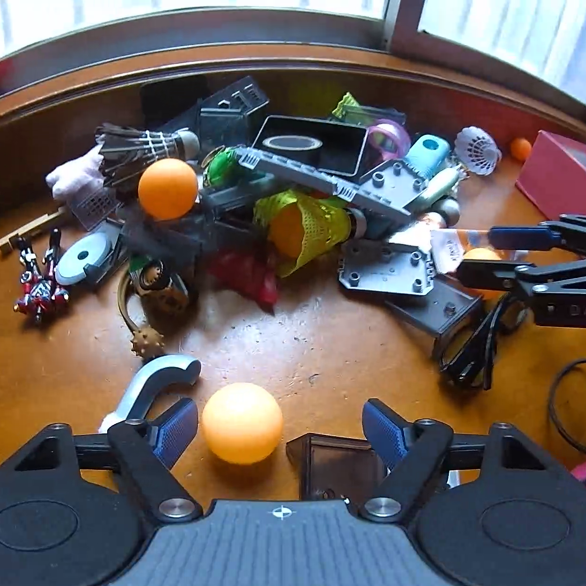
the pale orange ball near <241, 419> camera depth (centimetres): 15.2
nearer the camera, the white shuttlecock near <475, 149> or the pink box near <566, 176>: pink box
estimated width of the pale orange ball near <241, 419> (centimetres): 3.8
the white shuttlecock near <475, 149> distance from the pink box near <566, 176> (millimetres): 132
